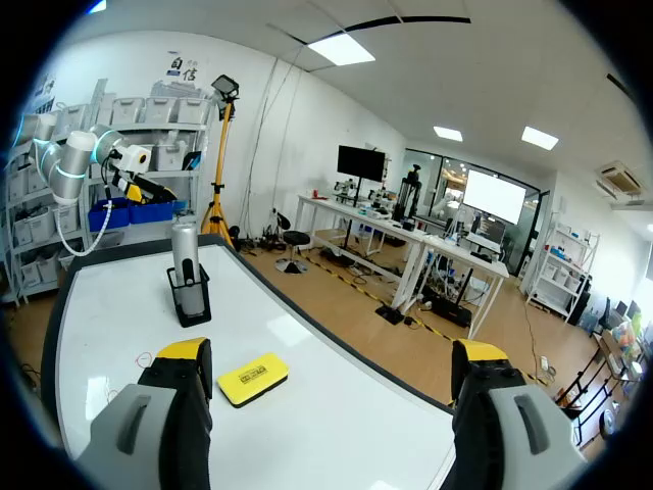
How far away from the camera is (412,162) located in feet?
17.780

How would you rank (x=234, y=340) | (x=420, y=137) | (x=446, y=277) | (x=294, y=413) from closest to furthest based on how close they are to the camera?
1. (x=294, y=413)
2. (x=234, y=340)
3. (x=446, y=277)
4. (x=420, y=137)

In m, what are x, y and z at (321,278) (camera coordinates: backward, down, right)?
(-2.322, 0.305, -0.108)

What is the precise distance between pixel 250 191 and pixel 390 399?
277.9 centimetres

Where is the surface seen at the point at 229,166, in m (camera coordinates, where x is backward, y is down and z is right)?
(-2.242, -0.998, -1.235)

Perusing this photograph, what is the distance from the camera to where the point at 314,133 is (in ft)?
9.960

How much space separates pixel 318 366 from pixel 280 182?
9.551 feet

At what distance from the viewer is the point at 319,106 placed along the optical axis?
2.890 m

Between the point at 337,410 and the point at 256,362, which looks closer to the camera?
the point at 337,410

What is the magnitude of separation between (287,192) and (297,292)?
1703 millimetres

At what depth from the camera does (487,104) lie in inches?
74.01

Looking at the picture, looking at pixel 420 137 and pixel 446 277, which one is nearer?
pixel 446 277

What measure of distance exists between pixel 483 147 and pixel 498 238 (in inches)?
137.44

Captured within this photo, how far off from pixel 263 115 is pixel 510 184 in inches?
113.82

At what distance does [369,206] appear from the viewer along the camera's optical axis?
2.218 meters

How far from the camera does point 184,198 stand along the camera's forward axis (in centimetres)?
195.8

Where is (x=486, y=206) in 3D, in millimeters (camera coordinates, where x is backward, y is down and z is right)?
(-1606, -404, 1442)

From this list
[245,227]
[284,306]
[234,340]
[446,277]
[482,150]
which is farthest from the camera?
[482,150]

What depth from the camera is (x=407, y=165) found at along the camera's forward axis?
5.530 meters

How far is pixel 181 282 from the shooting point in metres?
0.319

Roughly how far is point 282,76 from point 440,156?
454.4 cm

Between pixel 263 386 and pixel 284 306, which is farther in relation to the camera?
pixel 284 306

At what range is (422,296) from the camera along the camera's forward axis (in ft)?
7.377
